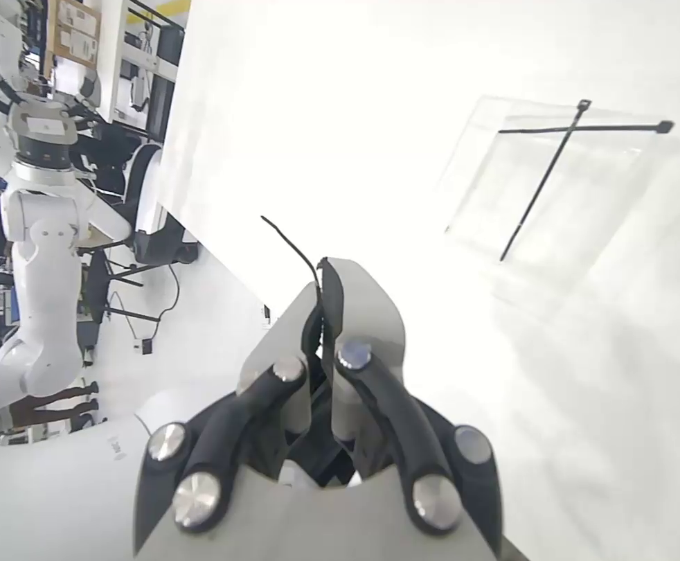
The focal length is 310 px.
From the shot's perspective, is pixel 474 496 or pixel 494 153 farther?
pixel 494 153

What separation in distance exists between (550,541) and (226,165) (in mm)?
587

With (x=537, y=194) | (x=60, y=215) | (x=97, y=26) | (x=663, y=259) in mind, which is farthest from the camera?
(x=97, y=26)

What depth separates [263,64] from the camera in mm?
443

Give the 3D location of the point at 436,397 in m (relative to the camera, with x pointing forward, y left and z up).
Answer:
(0.258, -0.082, -0.098)

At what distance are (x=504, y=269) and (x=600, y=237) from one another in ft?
0.188

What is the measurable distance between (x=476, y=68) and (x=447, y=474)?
289 mm

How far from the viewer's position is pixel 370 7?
0.314 m

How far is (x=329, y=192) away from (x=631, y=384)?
30.5cm

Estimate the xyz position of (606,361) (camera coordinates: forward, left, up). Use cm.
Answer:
(18.3, -16.1, -4.9)

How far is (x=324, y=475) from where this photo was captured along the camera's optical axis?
29.91 inches

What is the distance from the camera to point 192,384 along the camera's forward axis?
0.512m

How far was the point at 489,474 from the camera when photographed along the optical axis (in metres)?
0.065

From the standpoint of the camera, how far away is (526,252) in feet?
0.704

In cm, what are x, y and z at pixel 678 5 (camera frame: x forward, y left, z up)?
(16.5, -18.8, 15.2)

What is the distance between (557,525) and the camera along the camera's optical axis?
19.7 cm

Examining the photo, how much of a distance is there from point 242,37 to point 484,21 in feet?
1.287

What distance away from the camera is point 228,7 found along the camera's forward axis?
50.1 centimetres

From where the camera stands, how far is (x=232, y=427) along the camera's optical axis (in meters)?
0.070

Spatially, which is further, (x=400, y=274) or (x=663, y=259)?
(x=400, y=274)

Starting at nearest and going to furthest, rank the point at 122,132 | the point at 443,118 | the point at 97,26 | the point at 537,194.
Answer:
1. the point at 537,194
2. the point at 443,118
3. the point at 97,26
4. the point at 122,132

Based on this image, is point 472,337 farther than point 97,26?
No

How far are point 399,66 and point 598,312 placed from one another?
266 millimetres
